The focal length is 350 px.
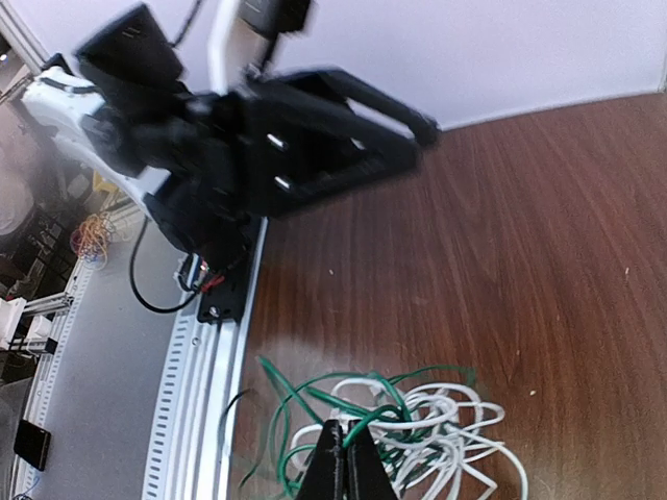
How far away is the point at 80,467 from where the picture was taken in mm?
352

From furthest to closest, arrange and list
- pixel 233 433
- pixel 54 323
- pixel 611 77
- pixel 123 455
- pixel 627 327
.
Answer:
pixel 54 323
pixel 611 77
pixel 123 455
pixel 233 433
pixel 627 327

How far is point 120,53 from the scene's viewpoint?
150 millimetres

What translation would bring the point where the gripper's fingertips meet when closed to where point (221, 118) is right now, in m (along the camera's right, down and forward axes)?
(-0.056, -0.115, 0.058)

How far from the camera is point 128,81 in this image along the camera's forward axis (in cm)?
16.5

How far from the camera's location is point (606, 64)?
395 mm

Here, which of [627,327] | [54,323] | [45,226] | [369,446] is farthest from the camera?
[45,226]

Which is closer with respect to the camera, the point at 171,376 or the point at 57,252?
the point at 171,376

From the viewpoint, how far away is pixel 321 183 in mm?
166

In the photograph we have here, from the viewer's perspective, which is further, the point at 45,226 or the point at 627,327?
the point at 45,226

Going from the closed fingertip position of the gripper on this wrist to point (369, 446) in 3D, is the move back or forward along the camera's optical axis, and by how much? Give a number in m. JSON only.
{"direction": "back", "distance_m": 0.017}

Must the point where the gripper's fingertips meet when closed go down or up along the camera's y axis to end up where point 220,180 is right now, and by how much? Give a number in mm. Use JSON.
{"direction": "up", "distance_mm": 88}

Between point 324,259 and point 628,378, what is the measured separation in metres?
0.343

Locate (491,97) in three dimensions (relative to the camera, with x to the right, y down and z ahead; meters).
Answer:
(0.236, -0.233, 0.478)

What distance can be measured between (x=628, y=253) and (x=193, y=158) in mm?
386

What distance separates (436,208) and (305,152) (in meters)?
0.266

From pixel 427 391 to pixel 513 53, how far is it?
463 millimetres

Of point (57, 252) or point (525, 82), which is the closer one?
point (525, 82)

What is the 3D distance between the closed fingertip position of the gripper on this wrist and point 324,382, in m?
0.243

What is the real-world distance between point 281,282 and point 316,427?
0.179 m

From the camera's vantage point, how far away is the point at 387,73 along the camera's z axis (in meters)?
0.466

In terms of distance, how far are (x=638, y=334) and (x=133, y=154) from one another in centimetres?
44.1

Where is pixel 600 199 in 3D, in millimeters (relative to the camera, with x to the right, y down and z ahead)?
(290, -54, 314)

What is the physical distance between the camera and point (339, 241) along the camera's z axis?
16.62 inches

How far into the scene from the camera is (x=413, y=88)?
482 millimetres

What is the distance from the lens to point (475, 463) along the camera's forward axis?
231 mm

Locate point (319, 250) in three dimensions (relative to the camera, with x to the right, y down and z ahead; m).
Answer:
(-0.023, 0.003, 0.426)
